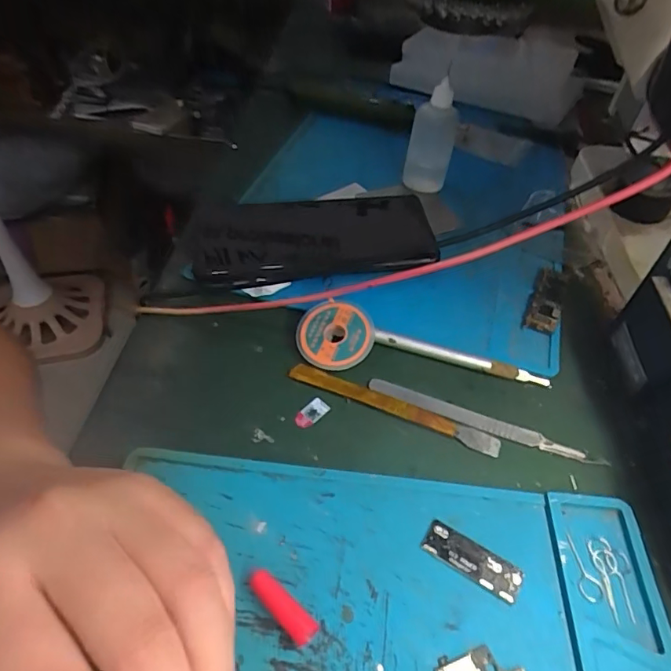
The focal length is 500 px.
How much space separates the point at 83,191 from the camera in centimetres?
138.9

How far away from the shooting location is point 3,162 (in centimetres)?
108.1

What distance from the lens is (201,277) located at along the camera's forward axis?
0.33 m

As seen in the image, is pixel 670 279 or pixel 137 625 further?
pixel 670 279

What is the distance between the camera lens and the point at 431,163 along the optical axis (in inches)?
15.41

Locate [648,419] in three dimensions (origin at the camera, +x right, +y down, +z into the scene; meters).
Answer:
(0.159, 0.043, 0.254)

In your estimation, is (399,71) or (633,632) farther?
(399,71)

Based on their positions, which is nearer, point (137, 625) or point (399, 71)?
point (137, 625)

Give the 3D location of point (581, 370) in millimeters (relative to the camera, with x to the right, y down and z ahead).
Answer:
(146, 21, 296)

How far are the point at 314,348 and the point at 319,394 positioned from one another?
2.8cm

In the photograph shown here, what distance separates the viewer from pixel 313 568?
0.22 metres

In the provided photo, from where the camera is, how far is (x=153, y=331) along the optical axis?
0.30 m

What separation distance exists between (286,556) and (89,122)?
997mm

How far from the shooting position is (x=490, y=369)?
29.2cm

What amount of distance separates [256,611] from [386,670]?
56 mm

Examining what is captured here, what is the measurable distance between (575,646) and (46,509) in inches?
8.07

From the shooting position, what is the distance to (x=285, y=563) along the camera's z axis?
219mm

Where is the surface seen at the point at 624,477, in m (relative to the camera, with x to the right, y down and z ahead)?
(0.146, 0.072, 0.253)

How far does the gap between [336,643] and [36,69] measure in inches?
44.07

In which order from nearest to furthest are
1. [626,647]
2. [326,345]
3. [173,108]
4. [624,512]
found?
1. [626,647]
2. [624,512]
3. [326,345]
4. [173,108]

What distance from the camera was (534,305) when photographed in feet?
1.07

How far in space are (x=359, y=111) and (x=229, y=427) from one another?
33.4cm

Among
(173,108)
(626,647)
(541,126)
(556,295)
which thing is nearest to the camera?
(626,647)
